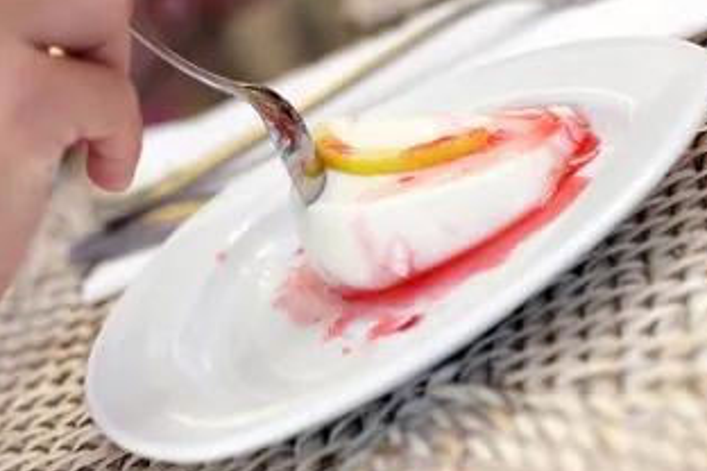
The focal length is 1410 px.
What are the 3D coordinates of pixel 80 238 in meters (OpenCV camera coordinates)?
(-0.12, 0.00, 0.62)

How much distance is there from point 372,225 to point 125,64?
0.42 feet

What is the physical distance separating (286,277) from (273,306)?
16mm

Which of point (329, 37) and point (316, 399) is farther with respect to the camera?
point (329, 37)

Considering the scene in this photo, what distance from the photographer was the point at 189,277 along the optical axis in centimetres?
49

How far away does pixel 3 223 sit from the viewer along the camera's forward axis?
1.55 ft

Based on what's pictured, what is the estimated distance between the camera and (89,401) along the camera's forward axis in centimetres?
43

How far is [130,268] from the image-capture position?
556 millimetres

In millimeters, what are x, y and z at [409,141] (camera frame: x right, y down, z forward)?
(18, -30, 451)

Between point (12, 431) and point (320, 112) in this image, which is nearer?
point (12, 431)

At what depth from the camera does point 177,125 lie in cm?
72

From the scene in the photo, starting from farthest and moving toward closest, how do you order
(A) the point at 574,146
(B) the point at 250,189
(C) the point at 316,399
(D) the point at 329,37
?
(D) the point at 329,37
(B) the point at 250,189
(A) the point at 574,146
(C) the point at 316,399

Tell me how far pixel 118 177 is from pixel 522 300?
0.59 ft

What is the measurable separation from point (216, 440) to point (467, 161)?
0.12 meters

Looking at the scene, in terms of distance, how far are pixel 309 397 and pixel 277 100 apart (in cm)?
14

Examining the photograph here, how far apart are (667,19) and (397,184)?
0.16 m

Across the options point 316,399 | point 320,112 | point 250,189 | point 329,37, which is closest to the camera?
point 316,399

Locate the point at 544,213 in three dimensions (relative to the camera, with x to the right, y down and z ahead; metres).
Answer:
(0.06, -0.01, 0.42)

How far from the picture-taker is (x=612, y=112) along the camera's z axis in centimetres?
44

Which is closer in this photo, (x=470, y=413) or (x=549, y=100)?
(x=470, y=413)

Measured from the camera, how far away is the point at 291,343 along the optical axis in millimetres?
435

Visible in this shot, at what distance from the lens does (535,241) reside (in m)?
0.39

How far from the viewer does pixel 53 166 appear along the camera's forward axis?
1.54 ft
